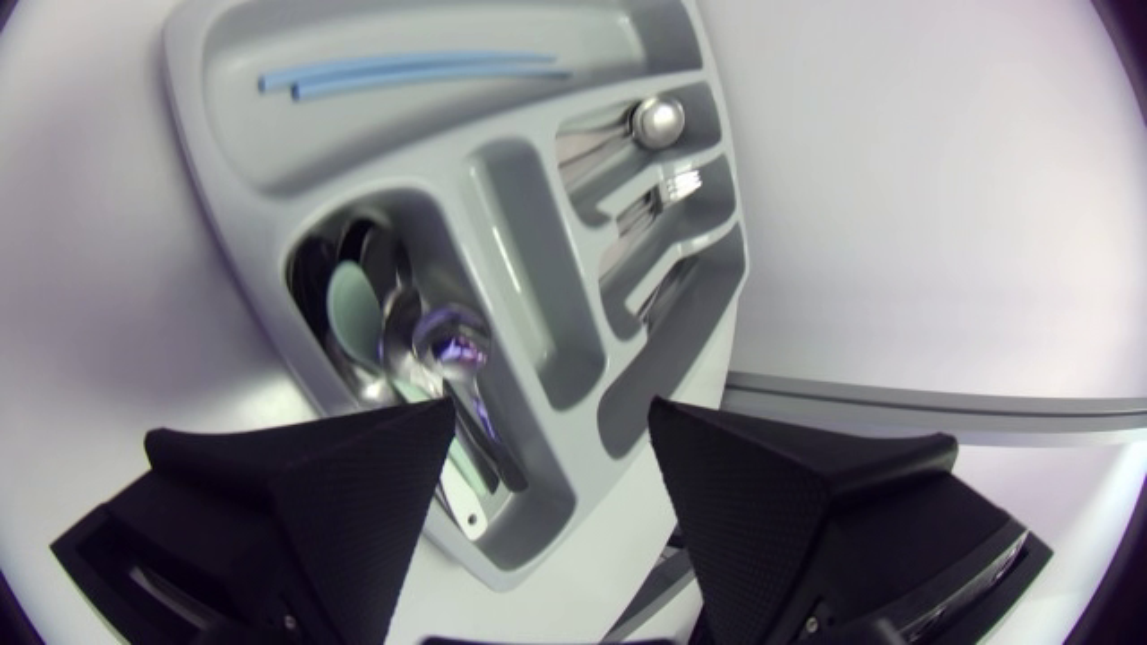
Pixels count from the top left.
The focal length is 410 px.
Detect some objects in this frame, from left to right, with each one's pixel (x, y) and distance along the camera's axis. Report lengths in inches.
blue chopstick: [275, 79]; 4.1 in
black utensil: [310, 271]; 4.4 in
black utensil: [352, 239]; 4.8 in
blue chopstick: [361, 81]; 5.2 in
black utensil: [379, 255]; 5.1 in
metal spoon: [452, 343]; 5.2 in
white utensil handle: [461, 500]; 6.9 in
gray cutlery tray: [588, 212]; 8.2 in
metal spoon: [655, 122]; 11.4 in
metal fork: [669, 192]; 12.8 in

